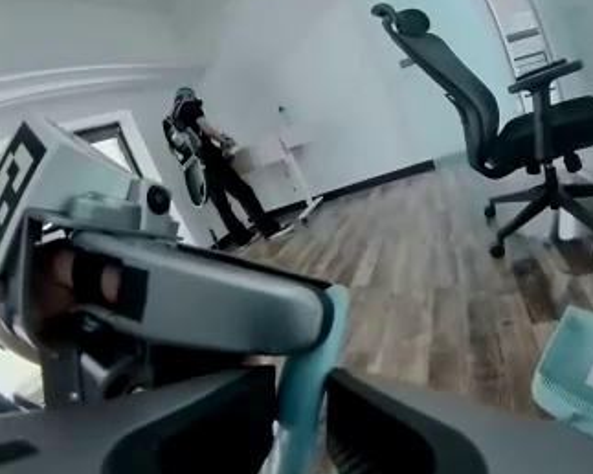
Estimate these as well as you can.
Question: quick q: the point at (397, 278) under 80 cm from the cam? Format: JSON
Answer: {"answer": false}

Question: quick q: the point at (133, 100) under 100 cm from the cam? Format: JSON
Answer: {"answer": false}

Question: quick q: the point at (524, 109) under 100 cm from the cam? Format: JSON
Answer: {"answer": false}

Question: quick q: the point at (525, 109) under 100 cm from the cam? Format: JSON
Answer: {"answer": false}

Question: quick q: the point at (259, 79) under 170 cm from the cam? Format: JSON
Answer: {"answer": false}

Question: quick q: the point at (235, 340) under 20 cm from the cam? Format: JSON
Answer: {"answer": true}

